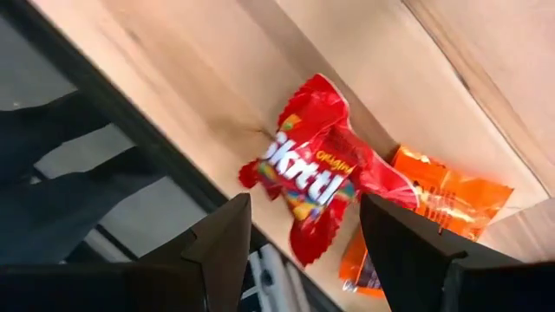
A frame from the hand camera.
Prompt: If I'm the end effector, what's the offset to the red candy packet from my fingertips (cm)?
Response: 0.4 cm to the right, then 1.1 cm up, then 1.1 cm forward.

